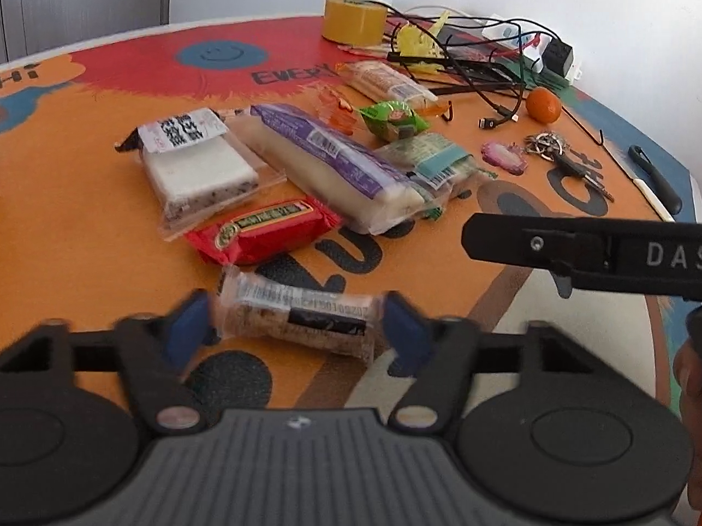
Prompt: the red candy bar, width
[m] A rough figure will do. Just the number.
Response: 0.02

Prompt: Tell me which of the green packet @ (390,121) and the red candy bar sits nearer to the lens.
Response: red candy bar

